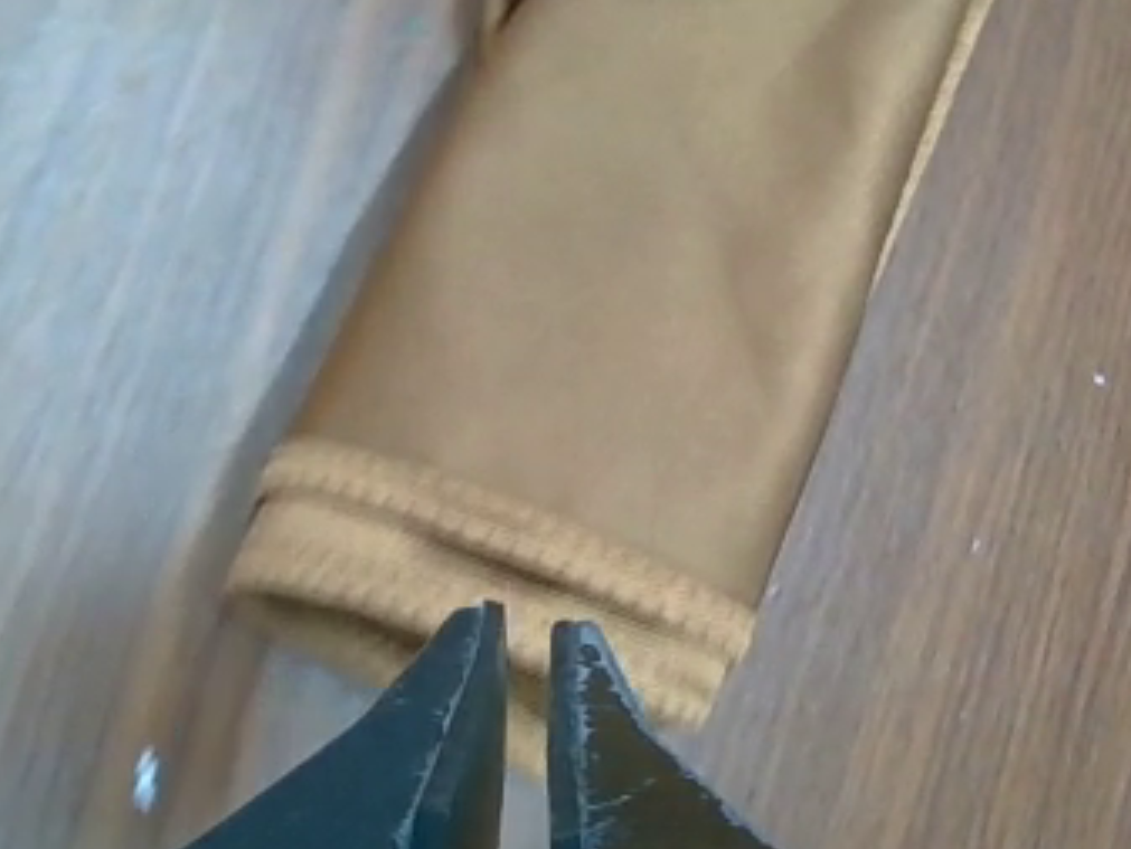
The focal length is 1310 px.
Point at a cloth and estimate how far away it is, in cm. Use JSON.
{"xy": [572, 394], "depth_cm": 20.8}
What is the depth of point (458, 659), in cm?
12.5
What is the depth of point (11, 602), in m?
0.207
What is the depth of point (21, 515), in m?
0.208
